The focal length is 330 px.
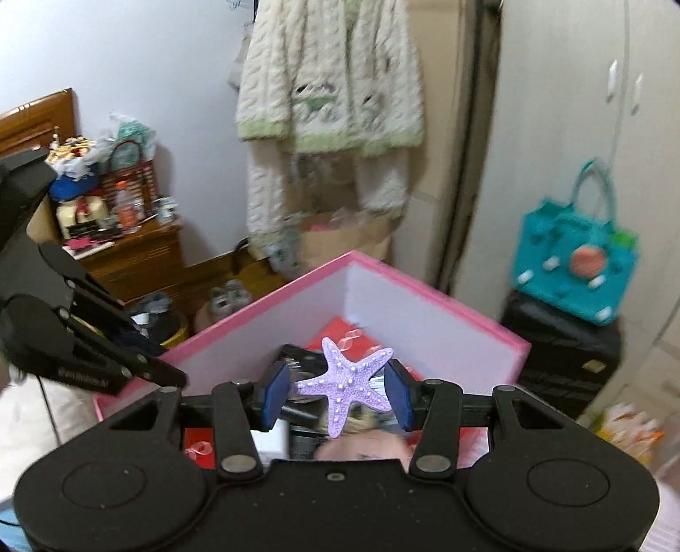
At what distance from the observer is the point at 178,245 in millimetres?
1006

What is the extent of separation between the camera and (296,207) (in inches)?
56.59

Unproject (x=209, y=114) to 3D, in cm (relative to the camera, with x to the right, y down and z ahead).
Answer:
(-54.0, -68.3, 117.7)

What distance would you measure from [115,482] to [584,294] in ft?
2.743

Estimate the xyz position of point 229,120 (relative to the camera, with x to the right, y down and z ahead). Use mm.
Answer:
(-469, -677, 1248)

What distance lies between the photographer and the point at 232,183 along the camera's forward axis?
1.414m

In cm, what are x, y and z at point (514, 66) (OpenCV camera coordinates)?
(45.5, -55.6, 64.3)

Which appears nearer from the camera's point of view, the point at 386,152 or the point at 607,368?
the point at 607,368

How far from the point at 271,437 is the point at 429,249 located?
1073mm

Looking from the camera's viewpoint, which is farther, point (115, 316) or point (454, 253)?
point (454, 253)

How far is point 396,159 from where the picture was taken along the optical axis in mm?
1081

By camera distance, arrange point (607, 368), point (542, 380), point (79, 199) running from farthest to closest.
point (79, 199) → point (542, 380) → point (607, 368)

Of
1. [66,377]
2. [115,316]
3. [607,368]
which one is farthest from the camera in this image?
[607,368]

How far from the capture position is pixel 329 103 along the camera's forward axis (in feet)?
2.596

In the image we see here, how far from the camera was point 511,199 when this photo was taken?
0.815m

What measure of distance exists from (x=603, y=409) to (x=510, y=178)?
2.735 ft

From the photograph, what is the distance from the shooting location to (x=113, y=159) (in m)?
0.915

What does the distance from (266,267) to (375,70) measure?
1.132 m

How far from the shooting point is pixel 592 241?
55.5 centimetres

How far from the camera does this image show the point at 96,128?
89.8cm

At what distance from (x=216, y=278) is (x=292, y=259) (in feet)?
1.631

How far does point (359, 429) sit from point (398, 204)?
1.038 meters

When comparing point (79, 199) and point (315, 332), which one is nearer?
point (315, 332)
